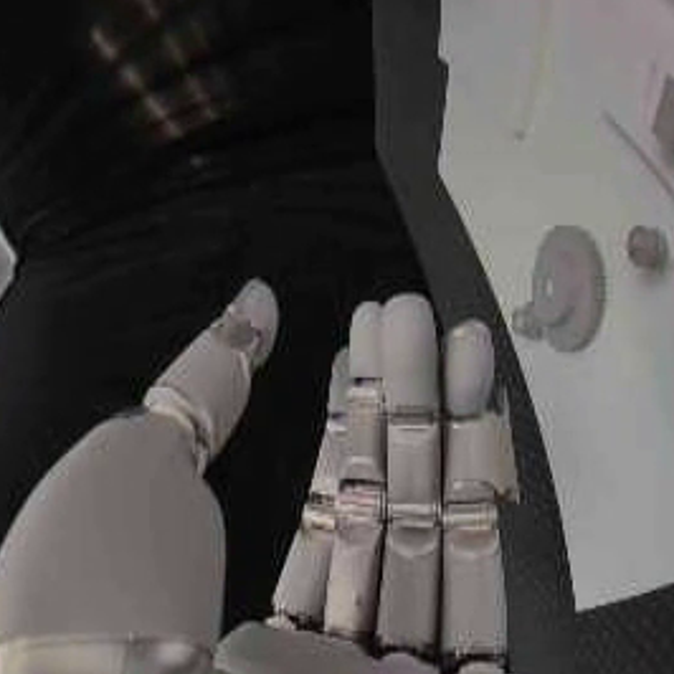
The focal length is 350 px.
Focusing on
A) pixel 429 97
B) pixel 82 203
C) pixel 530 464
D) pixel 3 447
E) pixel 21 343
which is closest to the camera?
pixel 530 464

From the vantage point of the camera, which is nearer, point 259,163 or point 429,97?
point 429,97

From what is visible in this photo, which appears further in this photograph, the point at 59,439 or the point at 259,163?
the point at 259,163

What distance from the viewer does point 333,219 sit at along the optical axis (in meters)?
1.06

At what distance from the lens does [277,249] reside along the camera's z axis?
3.295 feet

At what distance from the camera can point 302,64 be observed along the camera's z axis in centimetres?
98.4

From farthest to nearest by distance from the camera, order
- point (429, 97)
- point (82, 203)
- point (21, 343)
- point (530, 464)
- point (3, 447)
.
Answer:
point (82, 203)
point (21, 343)
point (3, 447)
point (429, 97)
point (530, 464)

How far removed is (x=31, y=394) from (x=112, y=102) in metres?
0.84

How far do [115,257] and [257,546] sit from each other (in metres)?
0.99

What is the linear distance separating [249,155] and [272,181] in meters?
0.11

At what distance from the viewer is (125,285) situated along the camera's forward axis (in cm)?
98.5

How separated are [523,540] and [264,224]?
99.4 cm

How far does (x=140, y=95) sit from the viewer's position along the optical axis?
0.96 m

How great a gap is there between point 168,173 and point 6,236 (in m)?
0.90

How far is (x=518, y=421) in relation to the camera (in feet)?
0.88

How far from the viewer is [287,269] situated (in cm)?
95.8

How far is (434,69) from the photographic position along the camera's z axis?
349mm

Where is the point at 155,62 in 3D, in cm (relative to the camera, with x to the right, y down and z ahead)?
(-51.4, -73.3, 89.7)

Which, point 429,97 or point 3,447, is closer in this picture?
point 429,97

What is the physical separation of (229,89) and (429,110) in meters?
0.88

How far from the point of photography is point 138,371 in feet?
2.64

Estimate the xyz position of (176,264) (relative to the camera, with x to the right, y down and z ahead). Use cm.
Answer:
(-49.2, -19.8, 100.6)

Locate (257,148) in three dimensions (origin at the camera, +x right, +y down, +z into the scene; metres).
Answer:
(-0.257, -0.546, 1.165)
